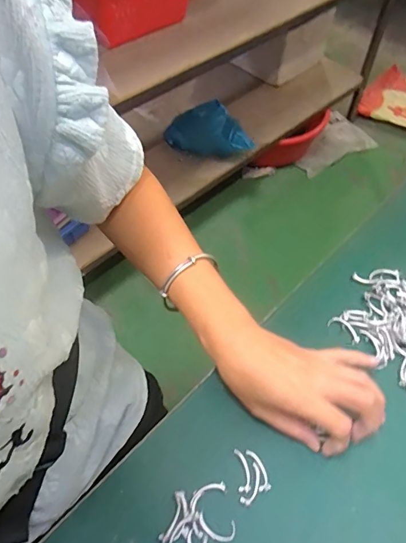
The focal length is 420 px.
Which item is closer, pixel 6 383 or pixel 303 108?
pixel 6 383

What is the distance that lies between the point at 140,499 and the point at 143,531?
21 millimetres

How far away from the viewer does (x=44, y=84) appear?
22.8 cm

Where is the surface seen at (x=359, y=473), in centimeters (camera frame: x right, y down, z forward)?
(12.4, 15.9, 33.7)

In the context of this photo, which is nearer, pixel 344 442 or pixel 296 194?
pixel 344 442

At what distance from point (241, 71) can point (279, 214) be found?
23.52 inches

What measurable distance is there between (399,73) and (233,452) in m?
2.120

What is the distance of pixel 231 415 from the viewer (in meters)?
0.353

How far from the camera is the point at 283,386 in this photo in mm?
318

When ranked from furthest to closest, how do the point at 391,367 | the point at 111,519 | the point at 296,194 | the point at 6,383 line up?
the point at 296,194, the point at 391,367, the point at 111,519, the point at 6,383

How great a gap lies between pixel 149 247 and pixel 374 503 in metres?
0.273

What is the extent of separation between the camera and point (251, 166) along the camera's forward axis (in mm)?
1552

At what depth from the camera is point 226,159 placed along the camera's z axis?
125.7 cm

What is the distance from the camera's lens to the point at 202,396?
361 mm

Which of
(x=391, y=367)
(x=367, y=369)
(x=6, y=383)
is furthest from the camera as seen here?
(x=391, y=367)

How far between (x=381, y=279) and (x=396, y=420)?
0.461 ft

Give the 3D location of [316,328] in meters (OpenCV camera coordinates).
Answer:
(0.110, 0.055, 0.409)

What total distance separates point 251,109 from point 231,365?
4.488ft

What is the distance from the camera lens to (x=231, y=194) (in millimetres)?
1484

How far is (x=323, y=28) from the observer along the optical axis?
1.443 m

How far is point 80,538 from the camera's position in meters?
0.300

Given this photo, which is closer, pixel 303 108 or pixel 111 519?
pixel 111 519

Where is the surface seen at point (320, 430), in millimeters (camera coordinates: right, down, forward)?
(95, 128, 343)
